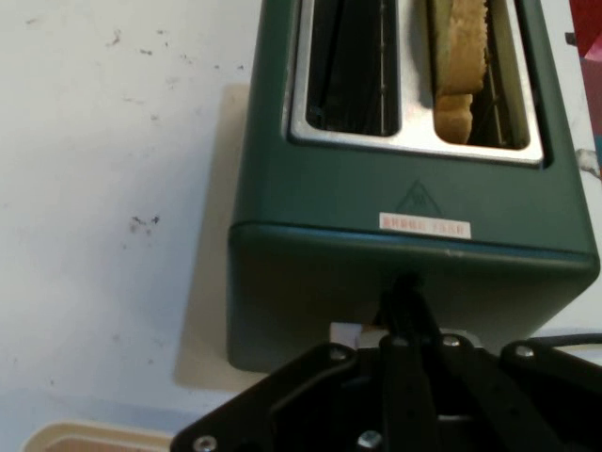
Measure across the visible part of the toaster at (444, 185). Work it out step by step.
Real size ≈ 12.0 cm
Opposite edges: (239, 185), (580, 185)
Size in pixels = 580 − 239 = 341 px
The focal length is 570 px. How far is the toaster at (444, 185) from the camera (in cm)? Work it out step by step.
Distance from the camera = focal length × real size ÷ size in pixels = 570 × 12.0 ÷ 341 = 20.1 cm
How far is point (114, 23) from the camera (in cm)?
44.1
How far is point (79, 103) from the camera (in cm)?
39.8
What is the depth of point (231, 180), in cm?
37.9
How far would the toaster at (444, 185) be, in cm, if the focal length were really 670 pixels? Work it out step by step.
Distance from the camera = focal length × real size ÷ size in pixels = 670 × 12.0 ÷ 341 = 23.6 cm
